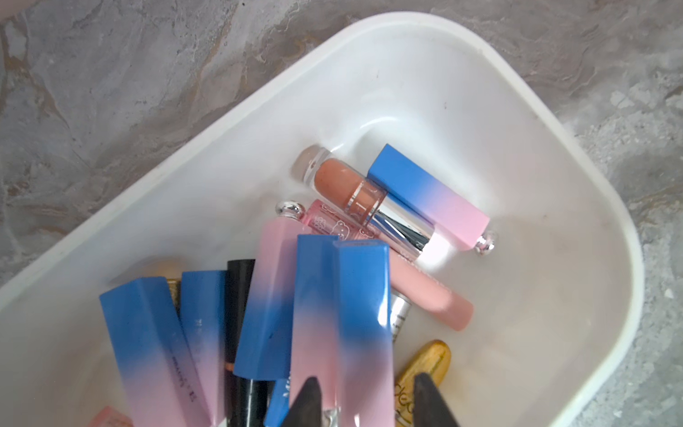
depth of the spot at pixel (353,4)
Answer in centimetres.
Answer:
20.1
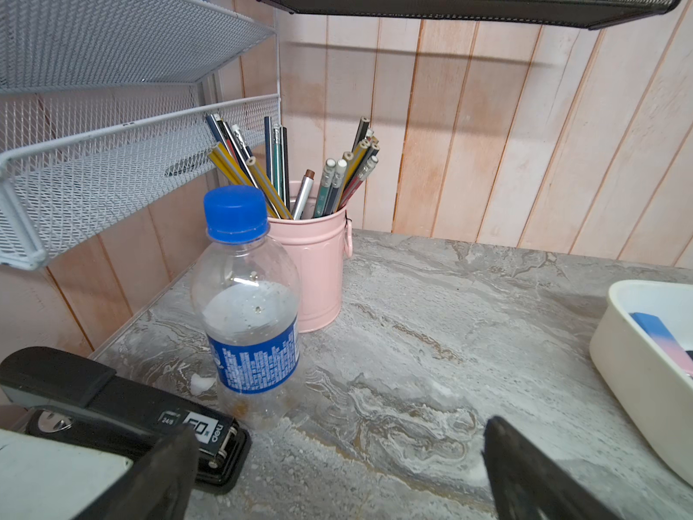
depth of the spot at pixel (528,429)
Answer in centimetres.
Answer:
21.9
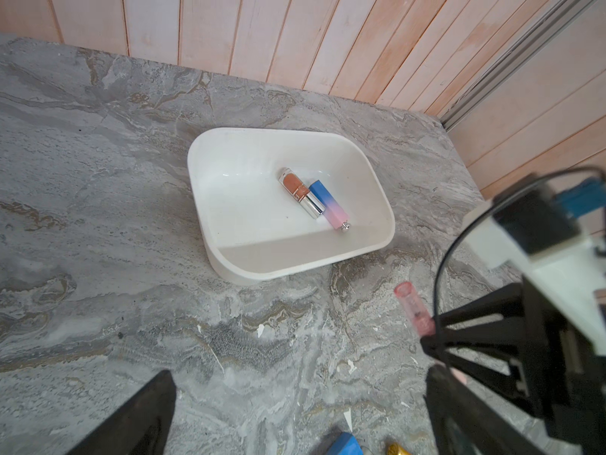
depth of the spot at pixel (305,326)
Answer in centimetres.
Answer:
29.3
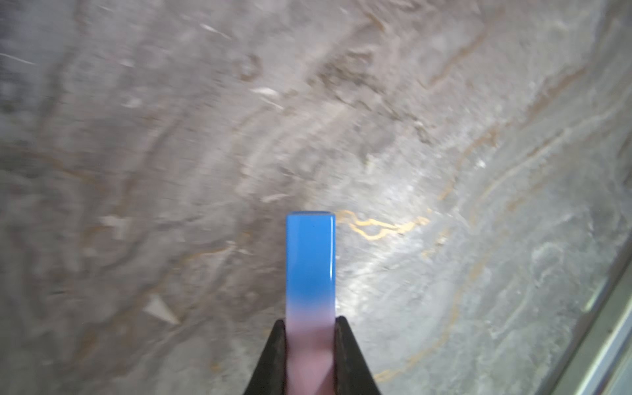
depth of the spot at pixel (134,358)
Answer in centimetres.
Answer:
11.7
